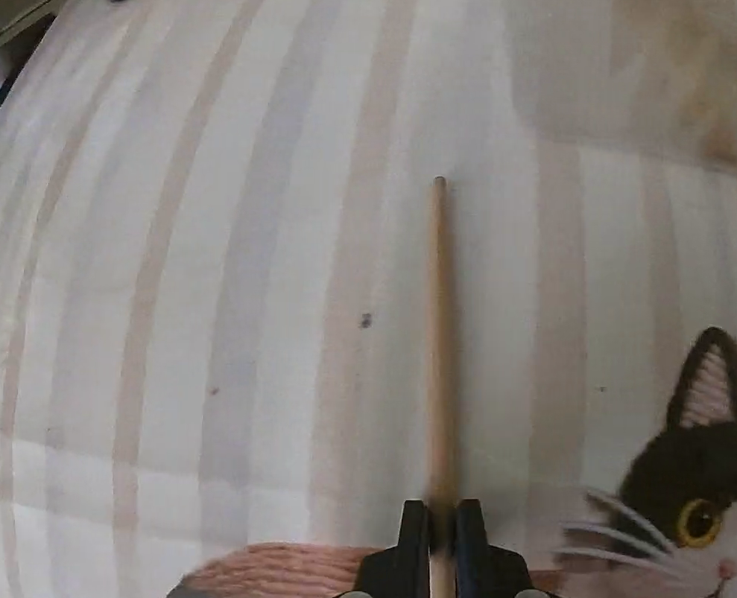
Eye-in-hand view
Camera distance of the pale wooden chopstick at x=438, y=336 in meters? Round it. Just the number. 0.13
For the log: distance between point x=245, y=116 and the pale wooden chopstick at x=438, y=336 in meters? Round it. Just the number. 0.12
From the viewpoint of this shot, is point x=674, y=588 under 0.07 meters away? No.
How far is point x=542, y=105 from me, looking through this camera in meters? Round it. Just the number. 0.15
